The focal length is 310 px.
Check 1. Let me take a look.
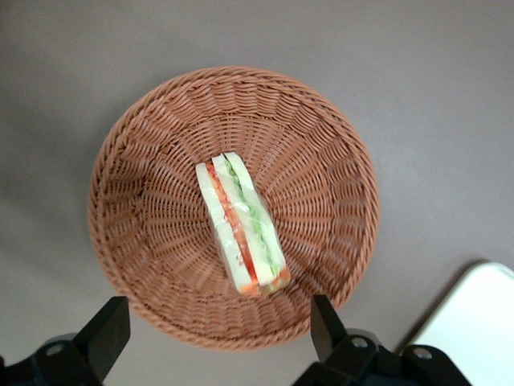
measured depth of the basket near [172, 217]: 35.2 centimetres.
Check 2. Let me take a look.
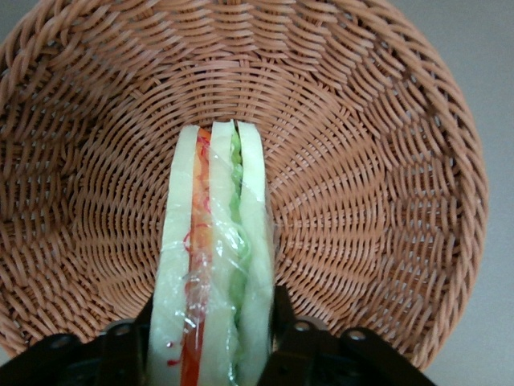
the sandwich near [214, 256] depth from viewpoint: 13.5 centimetres.
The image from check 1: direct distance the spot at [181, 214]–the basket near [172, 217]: 1.0 centimetres.
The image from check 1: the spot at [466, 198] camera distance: 37.2 centimetres.
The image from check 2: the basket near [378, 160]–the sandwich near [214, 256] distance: 13.0 centimetres.
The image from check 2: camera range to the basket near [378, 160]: 20.4 centimetres.
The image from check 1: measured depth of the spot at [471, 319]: 39.7 centimetres.
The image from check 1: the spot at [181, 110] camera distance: 31.1 centimetres.
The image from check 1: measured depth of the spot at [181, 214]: 35.2 centimetres.
